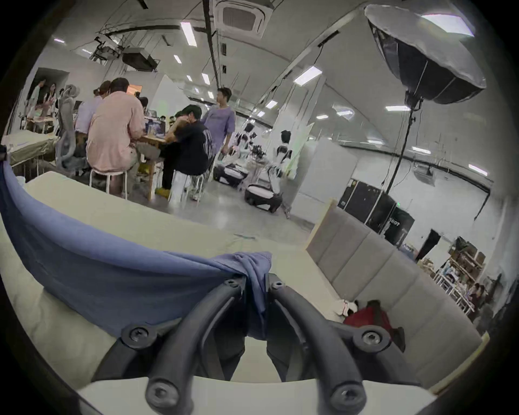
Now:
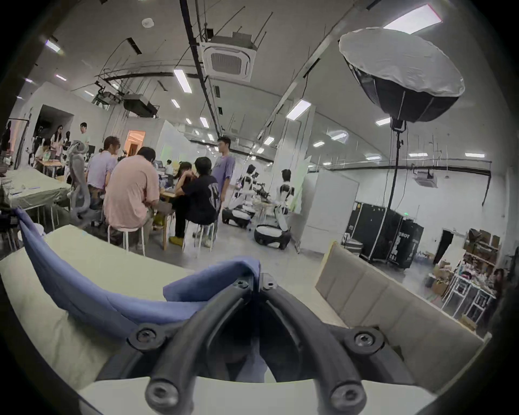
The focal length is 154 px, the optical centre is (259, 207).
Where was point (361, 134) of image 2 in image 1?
[368, 116]
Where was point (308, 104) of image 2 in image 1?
[319, 72]
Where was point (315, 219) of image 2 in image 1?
[309, 187]
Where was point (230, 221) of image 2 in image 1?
[221, 179]
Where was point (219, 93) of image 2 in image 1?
[226, 51]
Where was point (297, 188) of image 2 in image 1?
[295, 152]
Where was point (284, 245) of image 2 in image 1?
[274, 208]
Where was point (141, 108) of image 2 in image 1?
[141, 62]
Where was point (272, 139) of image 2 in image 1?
[275, 103]
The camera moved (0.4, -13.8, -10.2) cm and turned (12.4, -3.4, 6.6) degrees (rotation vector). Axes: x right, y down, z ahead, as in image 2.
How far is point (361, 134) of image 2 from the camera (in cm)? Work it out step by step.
Same point in image 1: (368, 116)
Lens distortion: too large to triangulate
Depth ≈ 584.6 cm
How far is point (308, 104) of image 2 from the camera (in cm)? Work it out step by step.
Same point in image 1: (319, 72)
Lens distortion: too large to triangulate
Depth ≈ 308.1 cm
